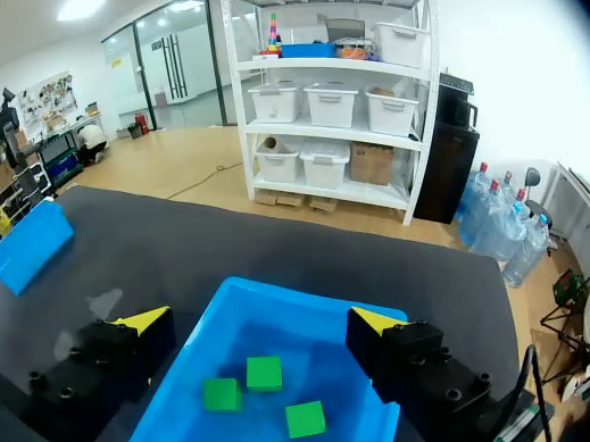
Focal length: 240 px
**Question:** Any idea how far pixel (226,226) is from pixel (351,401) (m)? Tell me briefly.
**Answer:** 0.311 metres

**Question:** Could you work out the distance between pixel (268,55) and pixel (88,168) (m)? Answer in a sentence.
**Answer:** That's roughly 3.234 metres.

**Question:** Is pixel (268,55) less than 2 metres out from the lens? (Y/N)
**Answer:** Y.

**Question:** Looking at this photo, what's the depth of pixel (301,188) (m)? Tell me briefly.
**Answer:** Looks like 1.534 metres.

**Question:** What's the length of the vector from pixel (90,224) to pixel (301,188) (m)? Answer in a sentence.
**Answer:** It comes to 1.262 metres.

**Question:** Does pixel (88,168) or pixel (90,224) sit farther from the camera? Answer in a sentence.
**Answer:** Pixel (88,168) lies farther out.

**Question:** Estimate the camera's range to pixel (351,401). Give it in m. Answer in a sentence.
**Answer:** The depth is 0.172 metres.

